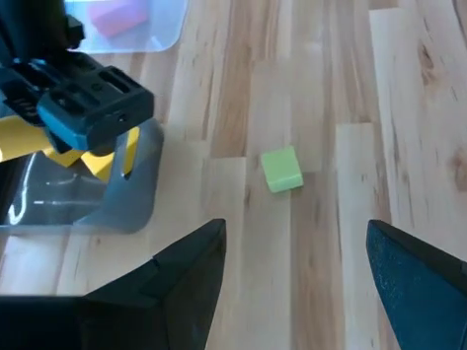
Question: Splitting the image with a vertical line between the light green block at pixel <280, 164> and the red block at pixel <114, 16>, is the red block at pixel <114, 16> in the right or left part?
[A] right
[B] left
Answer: [B]

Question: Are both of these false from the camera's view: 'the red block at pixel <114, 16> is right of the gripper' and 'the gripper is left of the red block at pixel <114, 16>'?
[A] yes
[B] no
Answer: [A]

